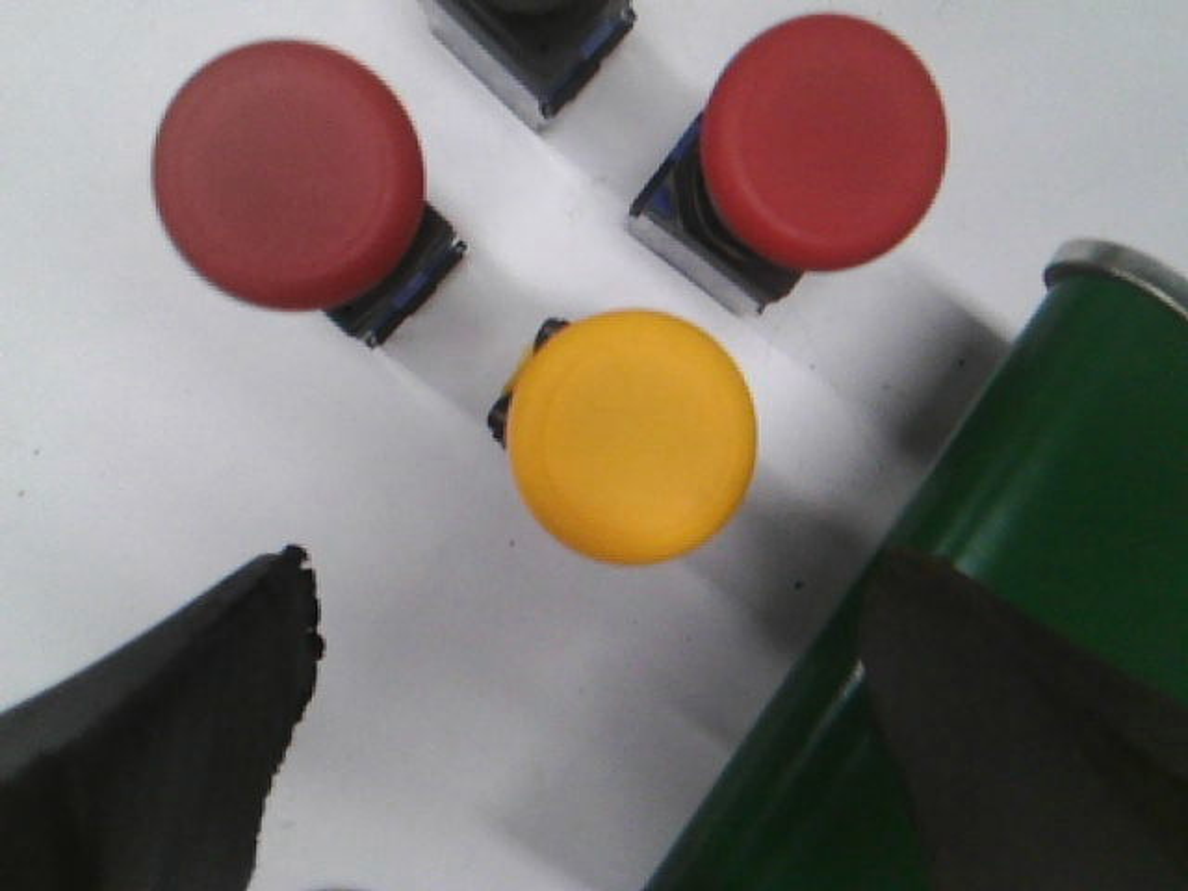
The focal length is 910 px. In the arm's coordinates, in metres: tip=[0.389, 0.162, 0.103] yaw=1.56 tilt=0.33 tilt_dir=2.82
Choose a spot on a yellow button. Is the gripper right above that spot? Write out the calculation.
Yellow button: at (633, 437)
Going straight down, the gripper lands at: (538, 529)
Gap right in the image ~ 0.009 m
Gap up in the image ~ 0.028 m
Image right, in the arm's axes = (cos(yaw), sin(yaw)) = (cos(1.56), sin(1.56)) = (0.011, 1.000)
Image up, in the arm's axes = (-sin(yaw), cos(yaw)) = (-1.000, 0.011)
Move = gap right * image right + gap up * image up = 0.009 * (0.011, 1.000) + 0.028 * (-1.000, 0.011) = (-0.028, 0.009) m
Target = tip + move = (0.389, 0.162) + (-0.028, 0.009) = (0.361, 0.171) m
Length of the move = sqrt((-0.028)**2 + 0.009**2) = 0.029 m
Lined up (within 0.02 m)? 0.029 >= 0.02, so no
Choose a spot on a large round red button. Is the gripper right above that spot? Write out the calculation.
Large round red button: at (286, 158)
Going straight down, the gripper lands at: (538, 529)
Gap right in the image ~ -0.044 m
Gap up in the image ~ 0.067 m
Image right, in the arm's axes = (cos(yaw), sin(yaw)) = (cos(1.56), sin(1.56)) = (0.011, 1.000)
Image up, in the arm's axes = (-sin(yaw), cos(yaw)) = (-1.000, 0.011)
Move = gap right * image right + gap up * image up = -0.044 * (0.011, 1.000) + 0.067 * (-1.000, 0.011) = (-0.067, -0.043) m
Target = tip + move = (0.389, 0.162) + (-0.067, -0.043) = (0.322, 0.119) m
Length of the move = sqrt((-0.067)**2 + (-0.043)**2) = 0.080 m
Lined up (within 0.02 m)? 0.080 >= 0.02, so no
